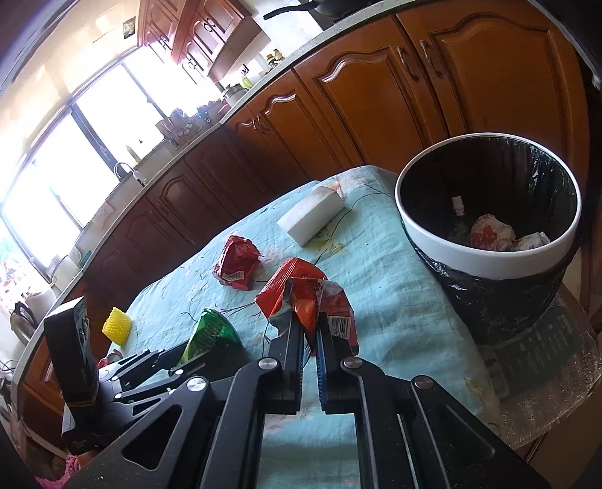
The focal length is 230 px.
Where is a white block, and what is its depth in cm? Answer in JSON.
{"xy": [323, 204], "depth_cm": 27.2}
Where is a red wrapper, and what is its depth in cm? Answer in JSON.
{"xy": [239, 258], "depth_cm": 29.7}
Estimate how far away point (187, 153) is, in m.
1.256
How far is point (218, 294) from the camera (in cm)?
32.3
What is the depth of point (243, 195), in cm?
154.3
